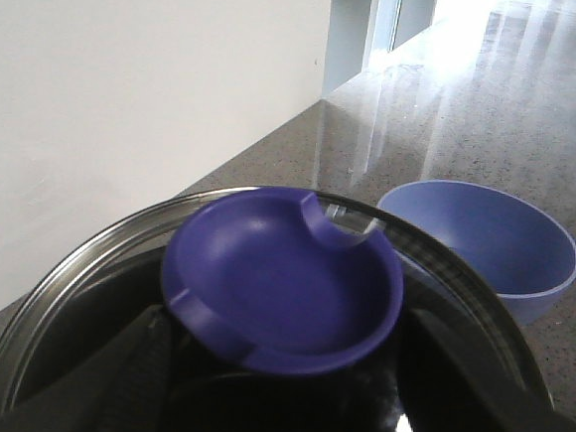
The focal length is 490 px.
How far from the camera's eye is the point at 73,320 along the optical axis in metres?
0.170

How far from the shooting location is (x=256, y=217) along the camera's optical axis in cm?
14.0

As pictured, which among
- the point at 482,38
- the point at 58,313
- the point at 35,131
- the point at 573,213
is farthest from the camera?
the point at 482,38

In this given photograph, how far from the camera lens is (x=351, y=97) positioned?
0.773m

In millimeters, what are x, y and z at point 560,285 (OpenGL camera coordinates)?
(176, -45, -319)

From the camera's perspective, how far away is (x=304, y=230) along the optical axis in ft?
0.455

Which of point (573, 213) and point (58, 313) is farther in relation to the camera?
point (573, 213)

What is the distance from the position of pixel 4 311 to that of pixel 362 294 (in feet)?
1.074

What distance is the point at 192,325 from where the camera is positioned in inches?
4.45

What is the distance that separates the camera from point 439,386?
94 mm

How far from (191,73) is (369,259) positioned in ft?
1.236

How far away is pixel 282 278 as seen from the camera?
13.3 centimetres

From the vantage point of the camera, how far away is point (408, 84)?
841 millimetres

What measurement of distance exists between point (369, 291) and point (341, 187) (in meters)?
0.422

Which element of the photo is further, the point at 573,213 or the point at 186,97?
the point at 573,213

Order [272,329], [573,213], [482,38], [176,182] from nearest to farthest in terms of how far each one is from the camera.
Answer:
[272,329] → [176,182] → [573,213] → [482,38]

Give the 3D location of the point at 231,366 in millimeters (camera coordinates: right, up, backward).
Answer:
(-15, -40, -131)

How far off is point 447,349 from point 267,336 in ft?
0.144

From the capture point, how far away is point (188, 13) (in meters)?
0.428

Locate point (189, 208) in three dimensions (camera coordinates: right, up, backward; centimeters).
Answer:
(-4.1, 0.3, -20.5)

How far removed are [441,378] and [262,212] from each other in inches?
2.66

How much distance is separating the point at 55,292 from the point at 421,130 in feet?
1.971

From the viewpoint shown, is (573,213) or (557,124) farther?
(557,124)
